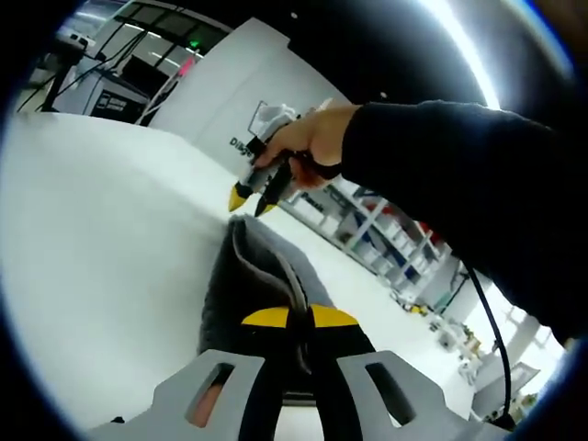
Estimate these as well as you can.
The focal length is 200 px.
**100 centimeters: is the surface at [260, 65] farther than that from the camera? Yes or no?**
Yes.

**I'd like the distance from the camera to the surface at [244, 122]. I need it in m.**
About 2.327 meters from the camera.

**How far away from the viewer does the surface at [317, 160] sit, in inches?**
It's 8.8 inches away.

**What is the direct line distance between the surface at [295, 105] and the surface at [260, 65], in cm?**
It comes to 80.7 centimeters.

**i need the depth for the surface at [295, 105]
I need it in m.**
Around 2.434 meters.

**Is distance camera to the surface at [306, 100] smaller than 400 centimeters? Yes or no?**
Yes.

